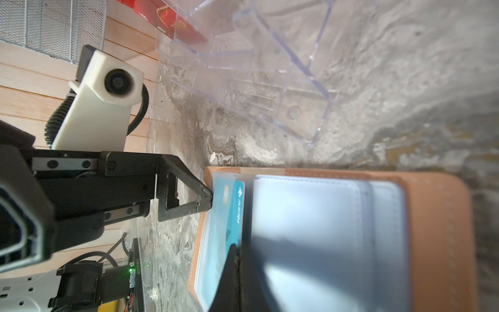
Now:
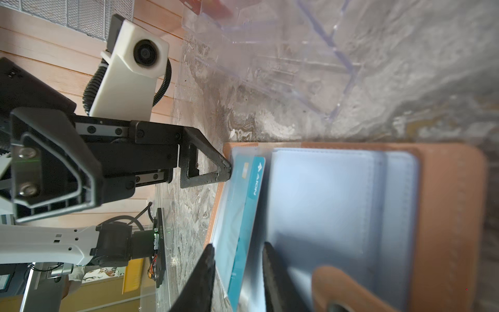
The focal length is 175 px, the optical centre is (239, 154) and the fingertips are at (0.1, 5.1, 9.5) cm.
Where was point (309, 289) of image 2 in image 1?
out of view
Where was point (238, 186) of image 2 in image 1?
[220, 212]
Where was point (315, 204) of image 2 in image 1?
[305, 236]
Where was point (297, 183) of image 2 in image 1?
[285, 213]
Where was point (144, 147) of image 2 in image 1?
[116, 179]
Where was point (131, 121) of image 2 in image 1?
[101, 152]
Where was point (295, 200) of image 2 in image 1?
[283, 229]
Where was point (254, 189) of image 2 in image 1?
[237, 217]
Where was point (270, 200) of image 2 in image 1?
[257, 230]
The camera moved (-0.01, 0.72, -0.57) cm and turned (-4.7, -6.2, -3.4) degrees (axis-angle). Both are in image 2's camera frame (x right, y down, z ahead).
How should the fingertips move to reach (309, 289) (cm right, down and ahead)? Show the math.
In image 1: out of view, so can't triangulate
Depth ~ 7.7 cm
Right of the camera ~ 3.1 cm
Down from the camera ~ 5.6 cm
Offset = (right, down, depth) - fingertips = (3.1, 5.6, 7.7) - (0.1, 5.1, 9.5) = (3.0, 0.5, -1.8) cm
Between the fingers? maybe
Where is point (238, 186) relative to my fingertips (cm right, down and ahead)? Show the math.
In image 1: (220, 212)
Lens distortion: small
Without the rotation = (220, 212) rotated by (4.7, 6.2, 3.4) degrees = (236, 195)
Parallax in y = 195 - 186 = 9 px, too small to triangulate
Depth ~ 13.4 cm
Right of the camera ~ -0.1 cm
Down from the camera ~ 2.3 cm
Offset = (right, down, depth) - fingertips = (-0.1, 2.3, 13.4) - (0.1, 5.1, 9.5) = (-0.2, -2.8, 3.9) cm
Between the fingers? no
